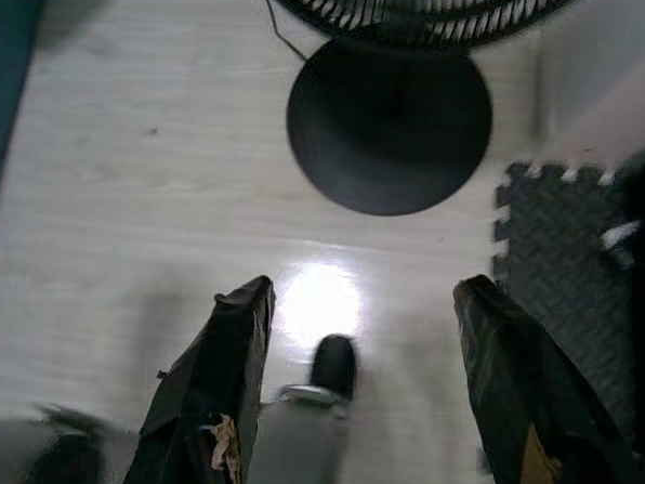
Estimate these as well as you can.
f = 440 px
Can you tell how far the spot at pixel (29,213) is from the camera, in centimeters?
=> 80.8
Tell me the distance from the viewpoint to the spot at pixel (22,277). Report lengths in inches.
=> 31.2
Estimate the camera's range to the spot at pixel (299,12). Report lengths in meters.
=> 0.381
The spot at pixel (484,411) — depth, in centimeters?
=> 8.7
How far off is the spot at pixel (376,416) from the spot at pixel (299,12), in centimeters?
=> 52.6
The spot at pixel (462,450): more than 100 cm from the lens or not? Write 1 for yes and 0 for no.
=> 0
